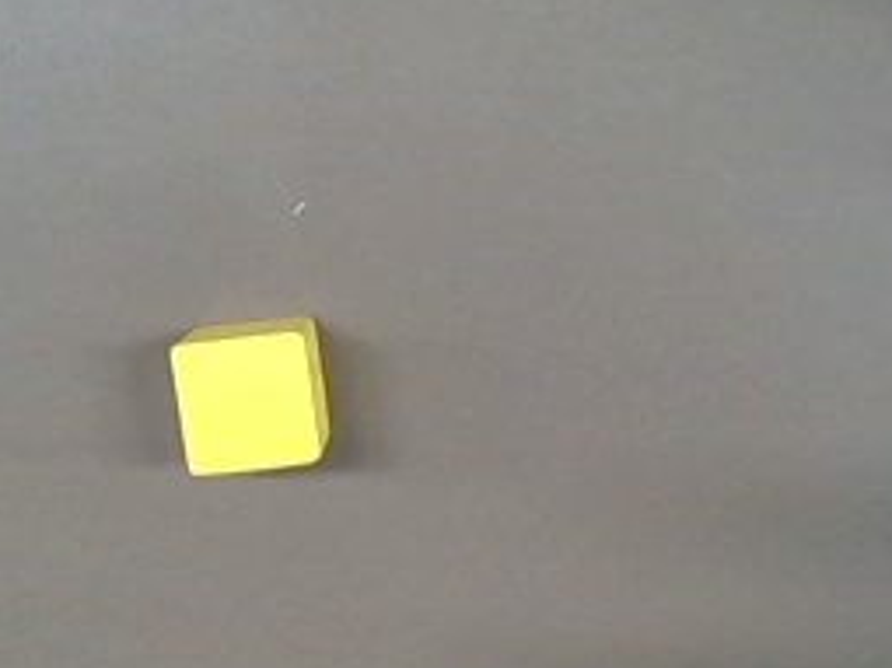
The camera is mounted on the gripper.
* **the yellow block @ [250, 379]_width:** 5.2cm
